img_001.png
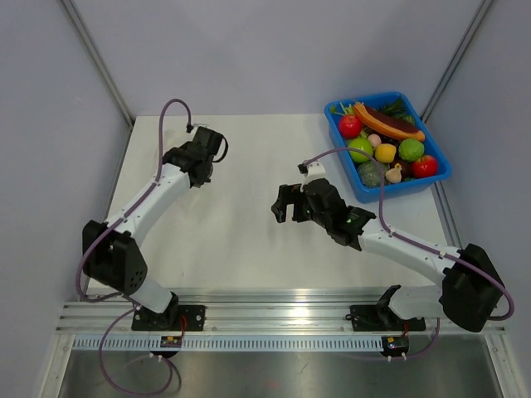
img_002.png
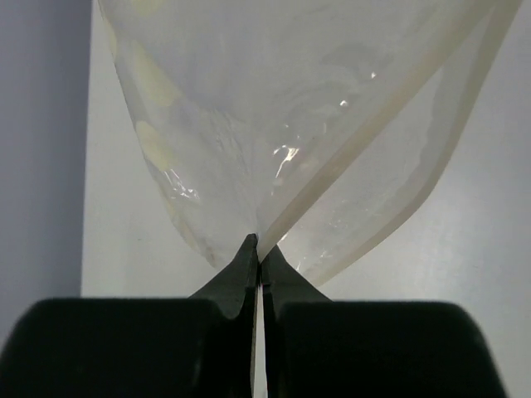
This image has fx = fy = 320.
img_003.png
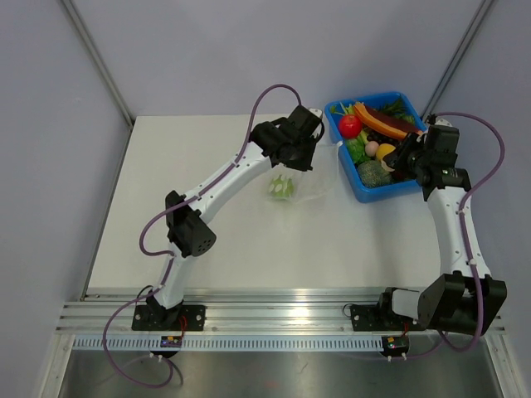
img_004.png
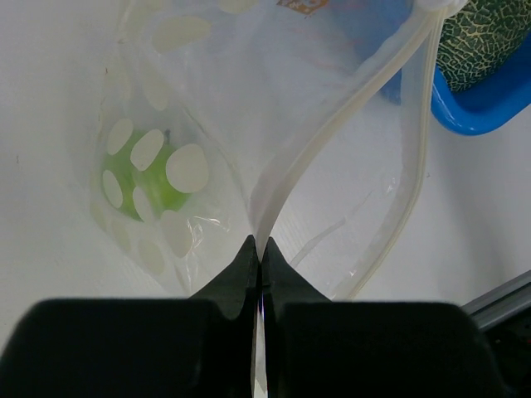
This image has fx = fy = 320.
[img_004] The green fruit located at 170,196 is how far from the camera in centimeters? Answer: 34.2
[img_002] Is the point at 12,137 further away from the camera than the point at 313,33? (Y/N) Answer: Y.
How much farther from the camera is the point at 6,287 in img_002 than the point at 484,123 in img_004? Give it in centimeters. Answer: 15.2
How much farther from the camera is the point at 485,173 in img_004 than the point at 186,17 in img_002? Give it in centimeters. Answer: 9.4
